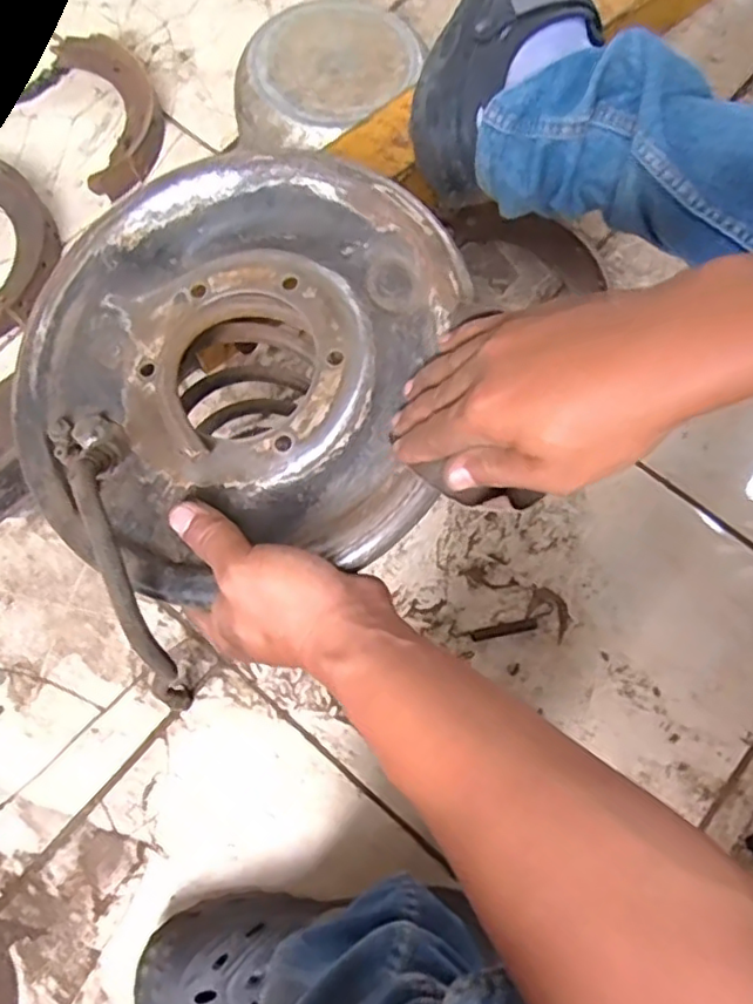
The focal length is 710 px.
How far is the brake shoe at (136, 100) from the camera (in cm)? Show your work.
Opposite edges: (71, 37), (114, 201)
Physical span parallel to the image plane: about 19.5 cm
Span in the image = sqrt((114 - 71)^2 + (201 - 37)^2) = 170 px
Depth = focal length * physical span / span in the image = 710 * 19.5 / 170 = 81.4 cm
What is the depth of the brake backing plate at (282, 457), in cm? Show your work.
Opposite edges: (51, 527), (445, 227)
Physical span parallel to the image plane: about 27.7 cm
Span in the image = sqrt((445 - 51)^2 + (527 - 227)^2) = 495 px
Depth = focal length * physical span / span in the image = 710 * 27.7 / 495 = 39.7 cm
